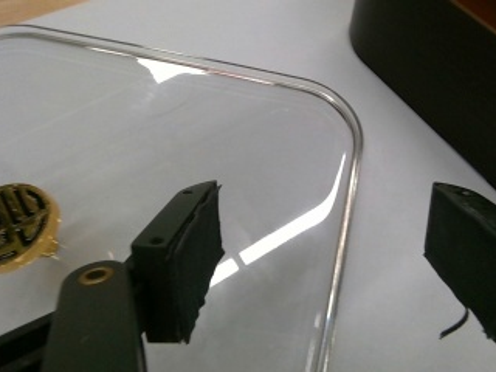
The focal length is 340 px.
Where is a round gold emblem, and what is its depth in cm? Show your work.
Location: (3, 228)
Edges: (13, 183), (13, 270)
Apparent size = 270 − 183 = 87 px
True size ≈ 3.2 cm
Distance = focal length × true size / apparent size = 340 × 3.2 / 87 = 12.5 cm
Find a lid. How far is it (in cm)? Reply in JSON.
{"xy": [158, 155], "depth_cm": 17.5}
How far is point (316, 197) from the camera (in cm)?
16.6
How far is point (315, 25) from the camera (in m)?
0.23
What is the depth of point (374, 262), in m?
0.15
